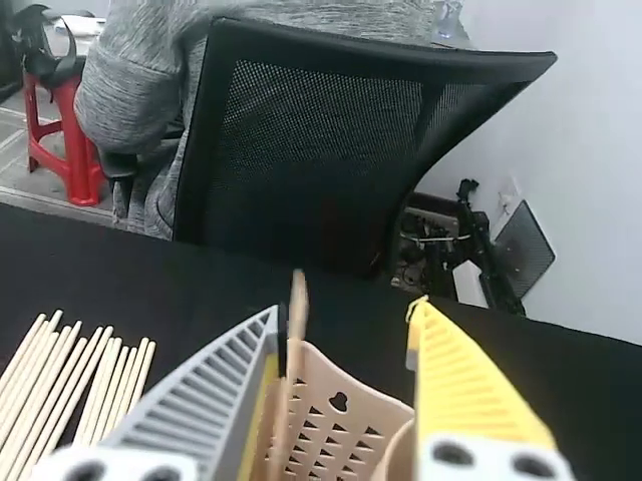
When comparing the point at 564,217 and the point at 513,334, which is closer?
the point at 513,334

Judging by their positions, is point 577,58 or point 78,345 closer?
point 78,345

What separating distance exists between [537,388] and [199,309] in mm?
332

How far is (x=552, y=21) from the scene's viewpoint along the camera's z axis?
49.36 inches

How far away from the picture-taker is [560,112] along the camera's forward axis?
1.194 metres

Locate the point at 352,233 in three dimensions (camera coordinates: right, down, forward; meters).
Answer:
(0.064, -0.001, 0.687)

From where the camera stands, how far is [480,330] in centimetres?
48.2

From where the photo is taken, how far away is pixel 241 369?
0.329 feet

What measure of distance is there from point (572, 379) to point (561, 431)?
2.70 inches

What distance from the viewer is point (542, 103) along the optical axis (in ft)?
4.156

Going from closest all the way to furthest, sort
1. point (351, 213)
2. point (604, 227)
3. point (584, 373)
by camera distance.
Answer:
1. point (584, 373)
2. point (351, 213)
3. point (604, 227)

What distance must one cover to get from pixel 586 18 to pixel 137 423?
1.393m

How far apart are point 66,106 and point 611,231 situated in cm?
139.2

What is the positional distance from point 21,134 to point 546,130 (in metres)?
1.685

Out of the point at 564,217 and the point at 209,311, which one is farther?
the point at 564,217

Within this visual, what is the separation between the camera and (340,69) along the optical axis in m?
0.484

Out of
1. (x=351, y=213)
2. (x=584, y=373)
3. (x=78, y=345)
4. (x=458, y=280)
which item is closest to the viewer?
(x=78, y=345)

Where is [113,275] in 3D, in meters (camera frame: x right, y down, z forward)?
(-0.186, 0.038, 0.434)

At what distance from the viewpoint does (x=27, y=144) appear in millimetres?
1544

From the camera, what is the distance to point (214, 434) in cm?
8.3

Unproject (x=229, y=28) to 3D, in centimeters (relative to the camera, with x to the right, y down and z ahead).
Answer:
(-7.8, -19.8, 43.9)

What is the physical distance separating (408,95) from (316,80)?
0.377ft

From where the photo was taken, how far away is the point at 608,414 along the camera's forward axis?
0.437m
